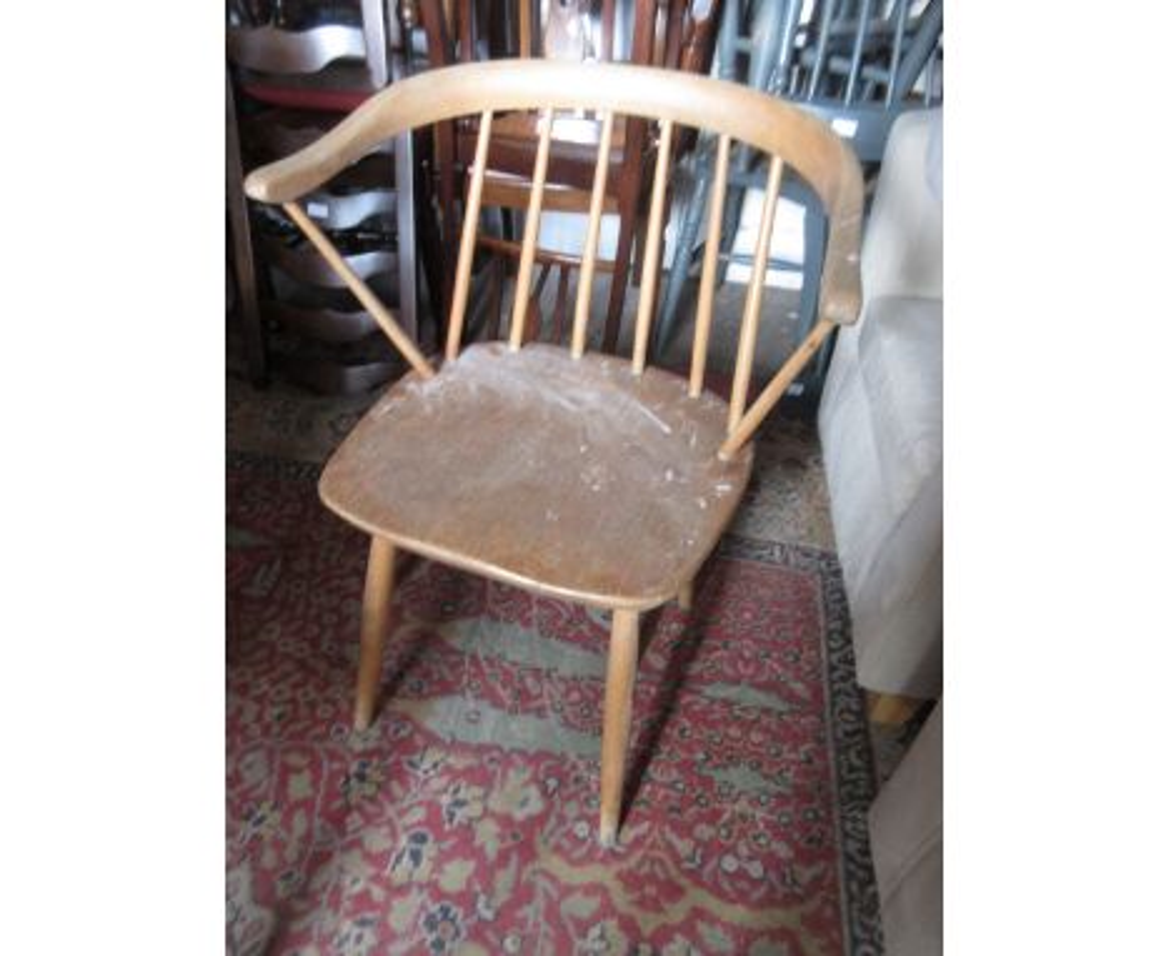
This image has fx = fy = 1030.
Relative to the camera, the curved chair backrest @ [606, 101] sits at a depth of 114.0 cm.
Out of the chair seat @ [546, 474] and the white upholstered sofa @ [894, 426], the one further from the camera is the white upholstered sofa.
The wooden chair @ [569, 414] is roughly 58.1 cm across.
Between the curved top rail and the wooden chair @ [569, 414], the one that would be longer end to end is the wooden chair.
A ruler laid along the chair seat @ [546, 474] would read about 42.3 cm.
